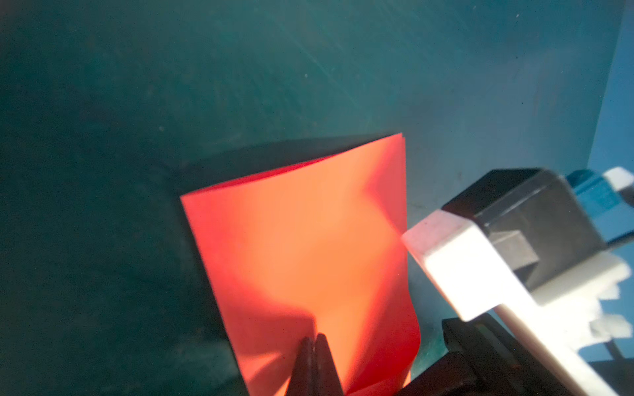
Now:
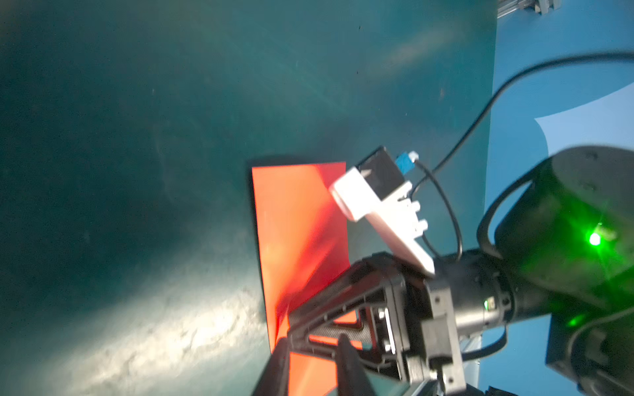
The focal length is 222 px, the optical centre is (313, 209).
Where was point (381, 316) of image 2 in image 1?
out of view
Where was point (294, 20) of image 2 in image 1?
out of view
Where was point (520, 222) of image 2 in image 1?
moved
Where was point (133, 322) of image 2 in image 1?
out of view
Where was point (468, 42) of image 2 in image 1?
out of view
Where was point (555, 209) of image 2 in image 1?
moved
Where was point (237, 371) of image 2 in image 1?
out of view
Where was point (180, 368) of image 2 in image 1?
out of view
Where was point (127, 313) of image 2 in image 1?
out of view
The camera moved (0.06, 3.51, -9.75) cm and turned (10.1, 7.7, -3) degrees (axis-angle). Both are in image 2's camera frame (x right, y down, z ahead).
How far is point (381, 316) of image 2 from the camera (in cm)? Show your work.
Same point in image 1: out of view, so can't triangulate
Estimated depth ≈ 14.2 cm
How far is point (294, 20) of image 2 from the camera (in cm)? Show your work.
Same point in image 1: out of view, so can't triangulate
Estimated depth ≈ 16.7 cm
